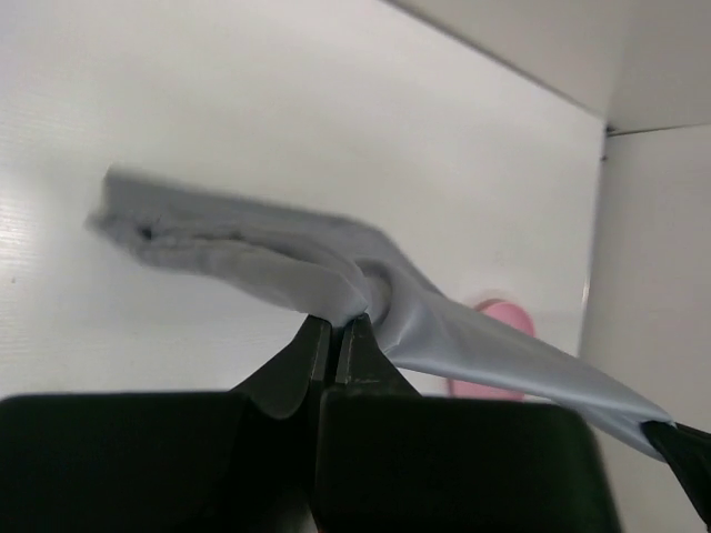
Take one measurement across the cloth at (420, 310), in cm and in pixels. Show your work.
True span ≈ 52.7 cm
Edge pixels: (104, 183), (661, 408)
Span in pixels = √((661 - 104)² + (408 - 183)²) = 601 px
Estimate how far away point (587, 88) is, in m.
0.707
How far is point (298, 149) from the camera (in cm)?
47.2
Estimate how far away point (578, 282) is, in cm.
84.7
